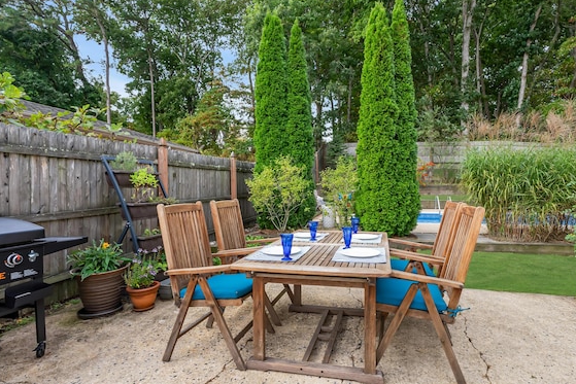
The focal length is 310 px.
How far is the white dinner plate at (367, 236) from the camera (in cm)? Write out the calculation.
Edge pixels: (352, 236), (379, 236)
True size ≈ 24.1 cm
Apparent size = 379 − 352 = 27 px
Distance = focal length × true size ÷ apparent size = 310 × 24.1 ÷ 27 = 276.7 cm
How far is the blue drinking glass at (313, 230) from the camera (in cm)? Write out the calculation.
Edge pixels: (313, 220), (311, 241)
True size ≈ 17.9 cm
Apparent size = √((313 − 311)² + (241 − 220)²) = 21 px
Distance = focal length × true size ÷ apparent size = 310 × 17.9 ÷ 21 = 264.2 cm
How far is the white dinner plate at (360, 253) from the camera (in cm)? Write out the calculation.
Edge pixels: (340, 252), (380, 252)
True size ≈ 27.2 cm
Apparent size = 380 − 340 = 40 px
Distance = focal length × true size ÷ apparent size = 310 × 27.2 ÷ 40 = 210.8 cm
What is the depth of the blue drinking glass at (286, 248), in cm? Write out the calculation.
Edge pixels: (286, 233), (286, 261)
True size ≈ 17.7 cm
Apparent size = 261 − 233 = 28 px
Distance = focal length × true size ÷ apparent size = 310 × 17.7 ÷ 28 = 196.0 cm
